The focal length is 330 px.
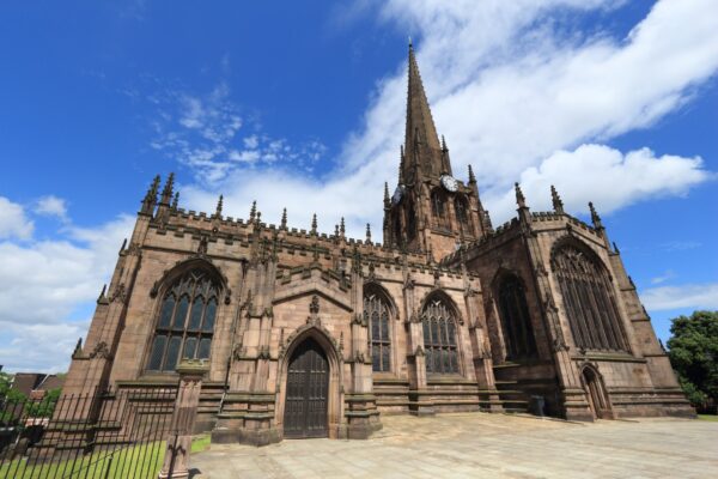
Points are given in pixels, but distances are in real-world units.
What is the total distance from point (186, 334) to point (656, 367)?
85.6 ft

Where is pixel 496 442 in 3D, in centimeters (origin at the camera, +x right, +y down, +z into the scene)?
(442, 654, 1049)

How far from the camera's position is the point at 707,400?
24.5 meters

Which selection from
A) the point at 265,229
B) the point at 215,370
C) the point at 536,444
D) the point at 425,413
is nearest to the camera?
the point at 536,444

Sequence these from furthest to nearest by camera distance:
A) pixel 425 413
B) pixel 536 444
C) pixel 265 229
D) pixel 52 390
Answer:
pixel 52 390 > pixel 265 229 > pixel 425 413 > pixel 536 444

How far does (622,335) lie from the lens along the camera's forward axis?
20188 mm

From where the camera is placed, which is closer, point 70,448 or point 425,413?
point 70,448

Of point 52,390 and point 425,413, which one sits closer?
point 425,413

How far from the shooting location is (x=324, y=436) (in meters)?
12.2

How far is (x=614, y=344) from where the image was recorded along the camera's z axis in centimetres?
1986

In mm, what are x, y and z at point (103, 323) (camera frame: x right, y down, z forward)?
(-10290, 3398, 13109)

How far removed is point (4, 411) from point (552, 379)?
20.5m

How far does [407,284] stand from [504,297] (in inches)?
268

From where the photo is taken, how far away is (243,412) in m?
11.1

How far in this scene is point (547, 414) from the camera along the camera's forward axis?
16891 millimetres

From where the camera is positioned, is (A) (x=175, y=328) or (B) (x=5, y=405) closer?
(B) (x=5, y=405)

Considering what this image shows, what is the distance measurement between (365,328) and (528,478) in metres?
8.28

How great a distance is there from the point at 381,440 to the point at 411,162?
33.1m

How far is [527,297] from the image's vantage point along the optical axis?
19781 mm

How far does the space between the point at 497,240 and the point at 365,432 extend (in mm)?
16225

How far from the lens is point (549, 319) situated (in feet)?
58.6

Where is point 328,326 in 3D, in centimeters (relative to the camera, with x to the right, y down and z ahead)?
(-127, 361, 1355)

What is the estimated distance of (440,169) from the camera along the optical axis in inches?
1513
